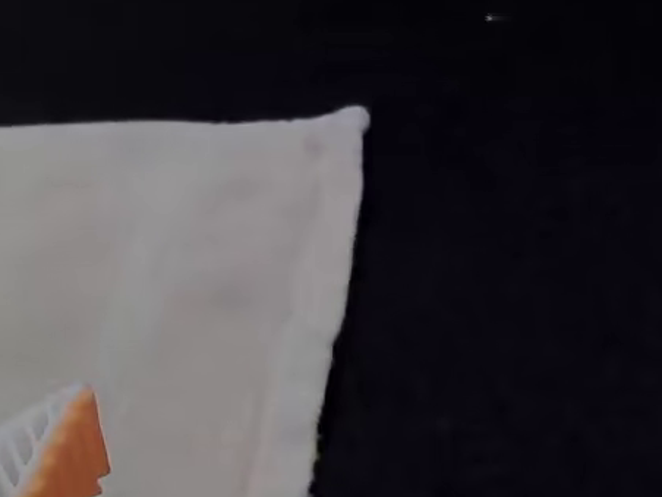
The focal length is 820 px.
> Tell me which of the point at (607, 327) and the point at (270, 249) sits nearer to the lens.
The point at (607, 327)
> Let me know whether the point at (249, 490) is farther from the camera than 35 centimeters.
No
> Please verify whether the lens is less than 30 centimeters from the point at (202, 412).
Yes
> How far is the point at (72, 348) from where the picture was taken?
~26.6 centimeters
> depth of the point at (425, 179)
~27.6 centimeters
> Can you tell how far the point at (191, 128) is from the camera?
~30.8 centimeters
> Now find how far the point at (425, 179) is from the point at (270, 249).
~5.8 centimeters
